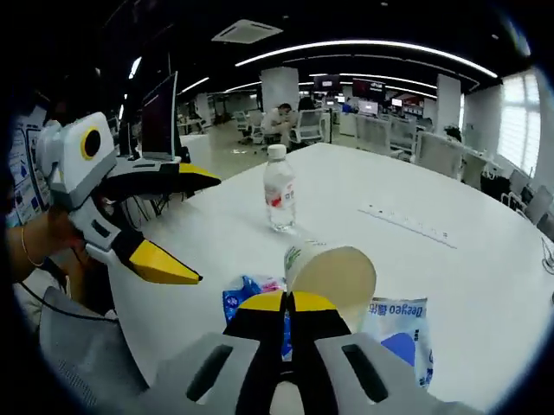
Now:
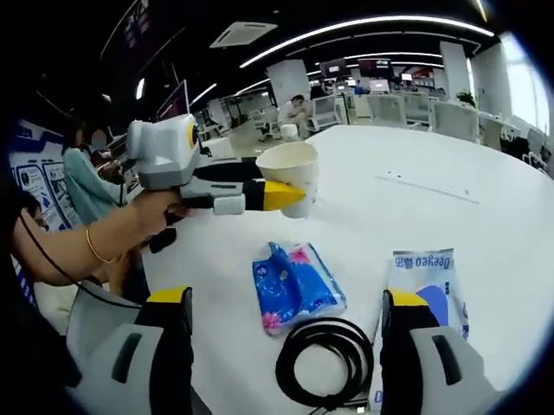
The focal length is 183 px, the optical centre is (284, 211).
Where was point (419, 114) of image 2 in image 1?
[403, 141]
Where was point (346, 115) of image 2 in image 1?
[330, 131]
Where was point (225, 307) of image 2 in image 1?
[192, 335]
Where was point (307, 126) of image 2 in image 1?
[289, 136]
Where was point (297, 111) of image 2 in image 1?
[281, 120]
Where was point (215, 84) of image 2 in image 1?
[208, 78]
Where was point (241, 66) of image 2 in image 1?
[236, 64]
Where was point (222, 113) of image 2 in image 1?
[208, 108]
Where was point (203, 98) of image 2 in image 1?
[193, 90]
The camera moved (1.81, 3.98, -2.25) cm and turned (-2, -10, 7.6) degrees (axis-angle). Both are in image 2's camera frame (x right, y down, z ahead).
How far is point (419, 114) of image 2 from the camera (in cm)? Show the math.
Same point in image 1: (403, 141)
Lens distortion: too large to triangulate
Depth ~ 191.4 cm
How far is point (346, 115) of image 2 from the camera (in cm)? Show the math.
Same point in image 1: (330, 131)
Lens distortion: too large to triangulate
Depth ~ 316.8 cm
